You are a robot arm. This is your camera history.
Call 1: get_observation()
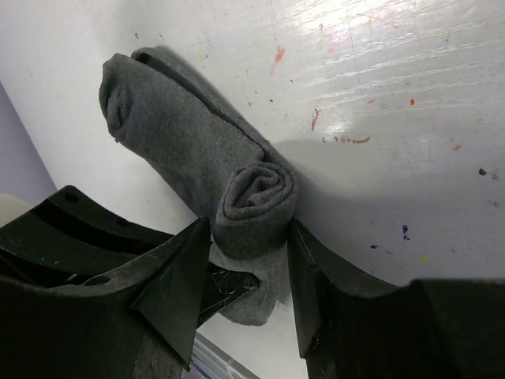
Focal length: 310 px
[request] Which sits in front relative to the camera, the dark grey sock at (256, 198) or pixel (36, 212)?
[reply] dark grey sock at (256, 198)
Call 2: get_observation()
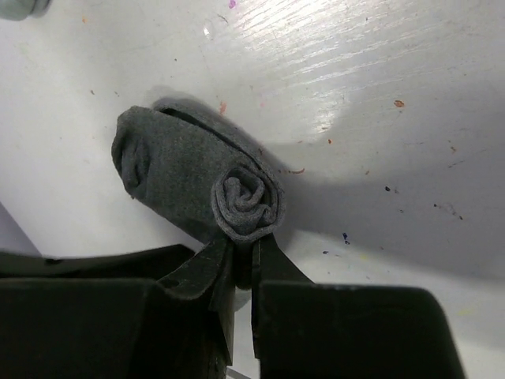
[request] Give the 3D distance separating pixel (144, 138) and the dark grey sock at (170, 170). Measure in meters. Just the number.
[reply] 0.021
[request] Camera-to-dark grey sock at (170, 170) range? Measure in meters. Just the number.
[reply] 0.154
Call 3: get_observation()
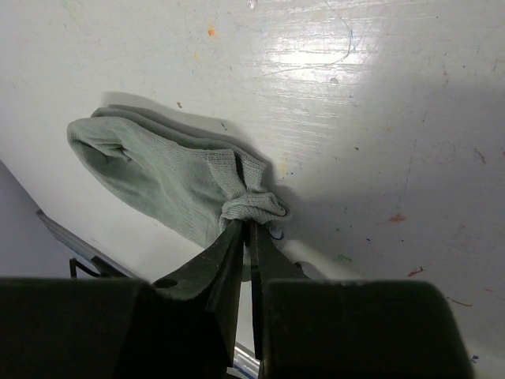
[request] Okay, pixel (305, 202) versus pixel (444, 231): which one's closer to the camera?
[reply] pixel (444, 231)
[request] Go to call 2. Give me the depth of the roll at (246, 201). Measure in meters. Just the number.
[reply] 0.130
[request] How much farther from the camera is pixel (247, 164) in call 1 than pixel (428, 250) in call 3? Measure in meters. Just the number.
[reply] 0.034
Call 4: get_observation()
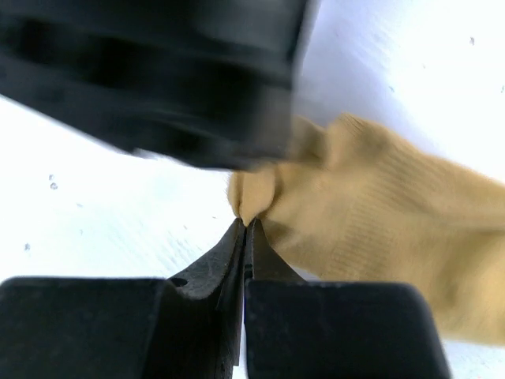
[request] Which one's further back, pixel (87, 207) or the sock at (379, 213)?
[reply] pixel (87, 207)
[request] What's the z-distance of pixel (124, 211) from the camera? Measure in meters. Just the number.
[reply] 0.165
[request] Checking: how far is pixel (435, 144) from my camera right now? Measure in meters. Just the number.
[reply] 0.142
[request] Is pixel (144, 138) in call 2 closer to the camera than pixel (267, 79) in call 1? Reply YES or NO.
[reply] NO.
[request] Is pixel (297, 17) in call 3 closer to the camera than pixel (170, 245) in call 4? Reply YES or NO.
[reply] YES.
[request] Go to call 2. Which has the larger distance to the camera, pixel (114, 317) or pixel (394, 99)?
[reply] pixel (394, 99)
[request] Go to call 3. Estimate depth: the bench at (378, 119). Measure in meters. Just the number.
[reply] 0.092
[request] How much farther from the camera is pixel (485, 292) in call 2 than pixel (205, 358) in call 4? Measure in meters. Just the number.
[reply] 0.054
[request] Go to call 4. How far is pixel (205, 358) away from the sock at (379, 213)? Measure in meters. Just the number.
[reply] 0.107
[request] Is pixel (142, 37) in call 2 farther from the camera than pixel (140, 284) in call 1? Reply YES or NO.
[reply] YES.
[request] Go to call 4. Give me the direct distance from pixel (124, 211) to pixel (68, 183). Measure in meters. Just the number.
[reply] 0.038
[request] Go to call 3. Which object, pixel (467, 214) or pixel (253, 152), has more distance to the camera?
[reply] pixel (253, 152)
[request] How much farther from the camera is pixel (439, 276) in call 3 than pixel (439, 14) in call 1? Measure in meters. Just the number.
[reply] 0.039
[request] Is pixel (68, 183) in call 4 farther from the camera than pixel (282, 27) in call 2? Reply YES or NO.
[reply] YES.
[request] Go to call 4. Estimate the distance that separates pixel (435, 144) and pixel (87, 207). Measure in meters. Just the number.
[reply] 0.180
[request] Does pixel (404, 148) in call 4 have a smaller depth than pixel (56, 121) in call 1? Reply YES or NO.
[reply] YES.
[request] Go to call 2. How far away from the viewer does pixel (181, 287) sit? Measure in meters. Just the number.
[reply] 0.071
